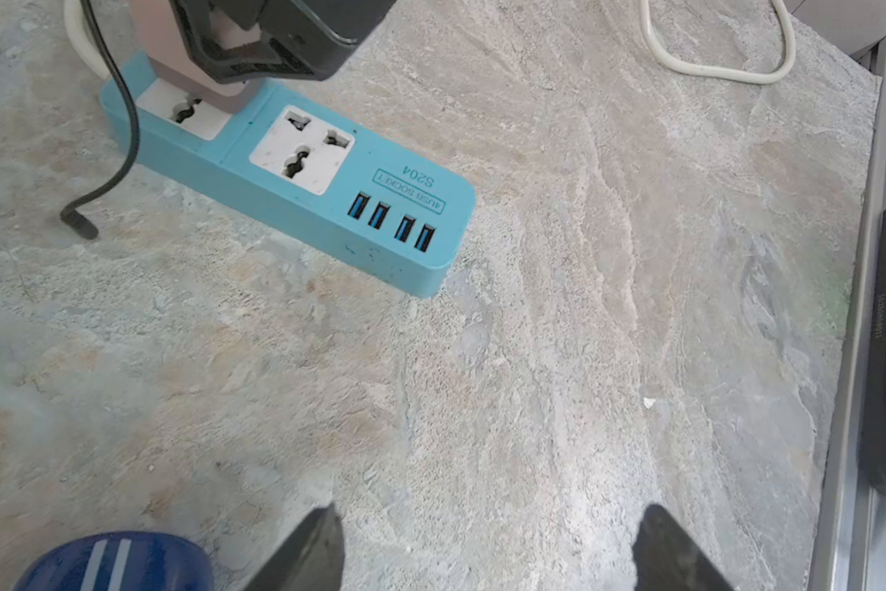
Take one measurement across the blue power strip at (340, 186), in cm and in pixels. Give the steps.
Physical size ≈ 15.1 cm
Edges: (127, 84), (459, 243)
Apparent size = √((459 - 127)² + (243 - 84)²) = 368 px
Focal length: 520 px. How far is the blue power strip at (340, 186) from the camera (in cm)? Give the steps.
Depth = focal length · physical size / apparent size = 520 · 15.1 / 368 = 21.3 cm
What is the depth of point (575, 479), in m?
0.225
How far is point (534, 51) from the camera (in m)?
0.335
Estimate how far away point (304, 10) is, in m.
0.116
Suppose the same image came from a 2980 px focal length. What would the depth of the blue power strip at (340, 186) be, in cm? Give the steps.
Depth = focal length · physical size / apparent size = 2980 · 15.1 / 368 = 122.3 cm
